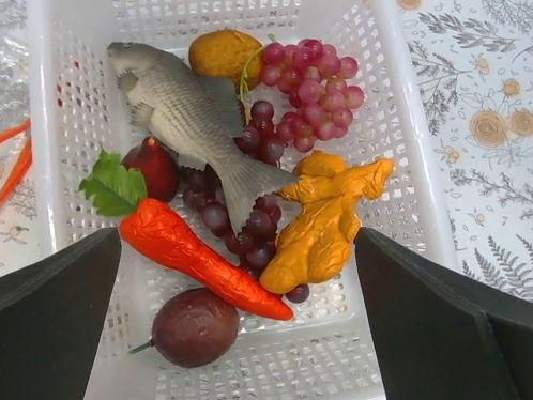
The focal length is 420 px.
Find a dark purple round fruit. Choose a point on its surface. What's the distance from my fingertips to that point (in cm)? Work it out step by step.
Where the fingertips would meet: pixel (236, 239), depth ~ 14.9 cm
Dark purple round fruit: pixel (195, 327), depth ~ 30.0 cm
Forward = object depth - fingertip depth = 30.0 - 14.9 = 15.1 cm
Right of the fingertips ~ -3.1 cm
Down from the fingertips ~ 8.3 cm
Straight-line distance = sqrt(forward**2 + right**2 + down**2) = sqrt(15.1**2 + (-3.1)**2 + 8.3**2) = 17.5 cm
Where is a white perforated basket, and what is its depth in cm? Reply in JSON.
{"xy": [300, 378], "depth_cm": 30.6}
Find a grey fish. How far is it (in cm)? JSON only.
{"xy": [186, 108], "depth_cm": 32.1}
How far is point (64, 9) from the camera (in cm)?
31.9
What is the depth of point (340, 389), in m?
0.286
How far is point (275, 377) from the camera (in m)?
0.312
